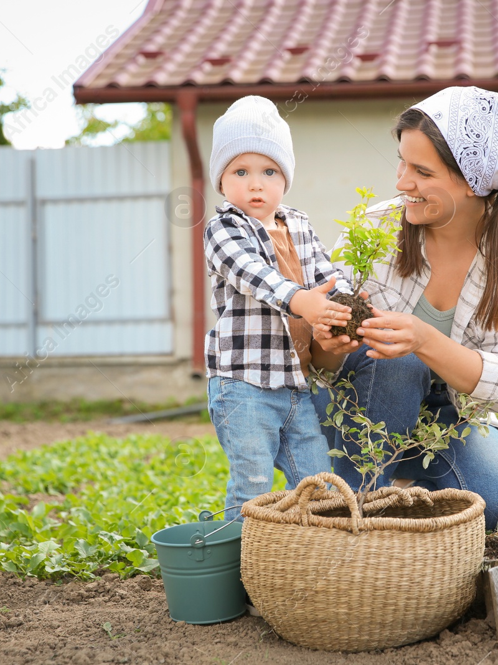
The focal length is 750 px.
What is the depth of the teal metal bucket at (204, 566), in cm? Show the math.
Endpoints: (199, 521), (198, 624)
Real size ≈ 27.3 cm
Apparent size = √((199 - 198)² + (624 - 521)²) = 103 px
Depth = focal length × real size / apparent size = 750 × 27.3 / 103 = 198.8 cm
